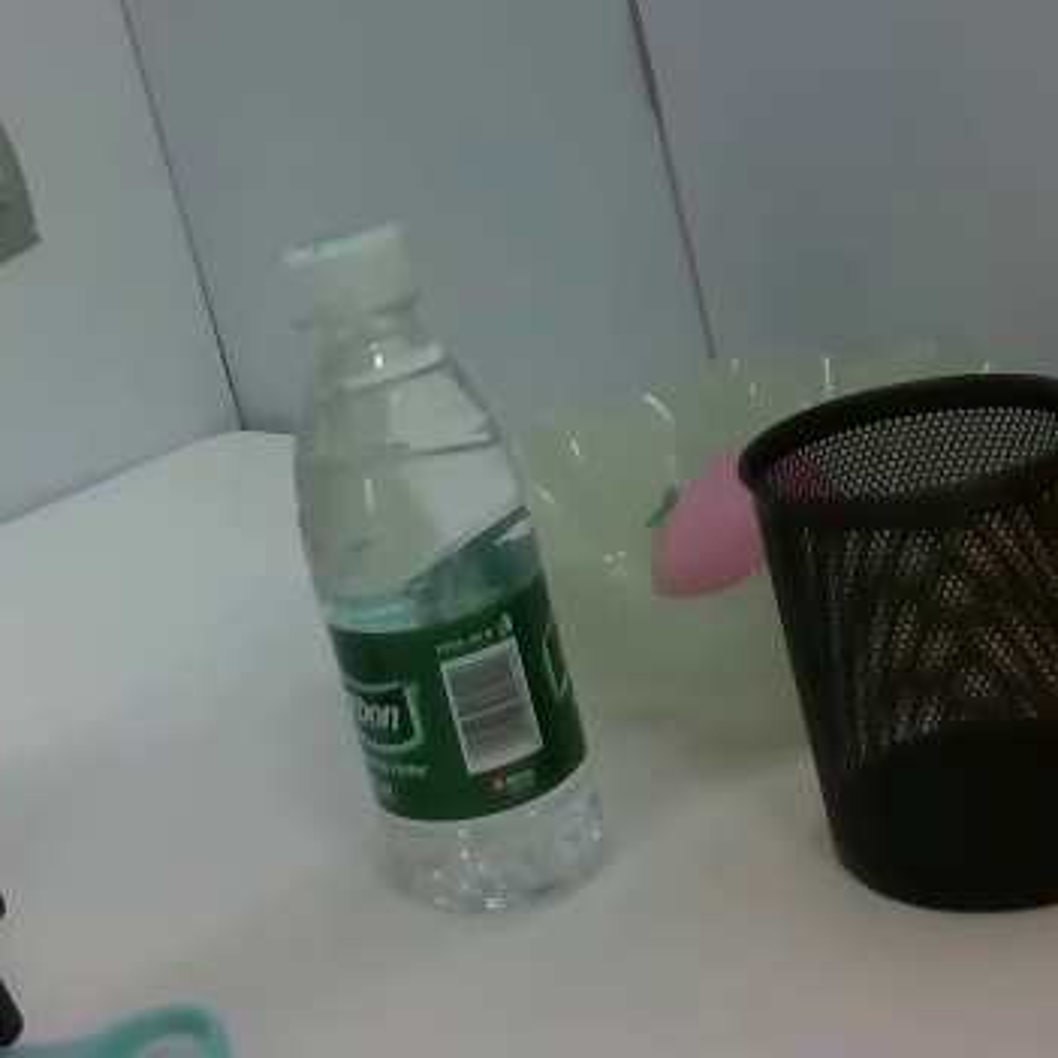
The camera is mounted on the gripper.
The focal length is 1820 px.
[request] Using the usual image convention with the origin at the top-left corner, which has a greater row index: the cap at (345, 275) or the bottle at (417, 532)?
[reply] The bottle.
[request] If the camera swivels sideways, in which direction, left or right, is the pen holder at (938, 522) lost before it is ever centred?
[reply] Left.
[request] Viewed upside down, would the bottle at (417, 532) look higher in the photo than the cap at (345, 275)?
[reply] Yes.
